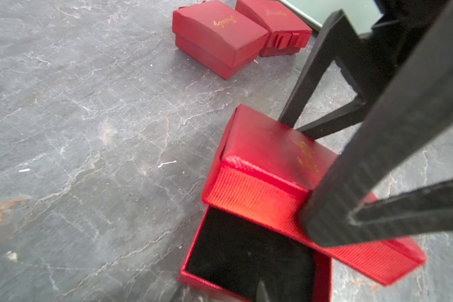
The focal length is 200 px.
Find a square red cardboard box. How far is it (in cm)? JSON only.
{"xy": [248, 187], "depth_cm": 7.1}
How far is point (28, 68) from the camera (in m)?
0.18
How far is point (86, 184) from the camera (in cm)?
14.1
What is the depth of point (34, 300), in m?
0.10
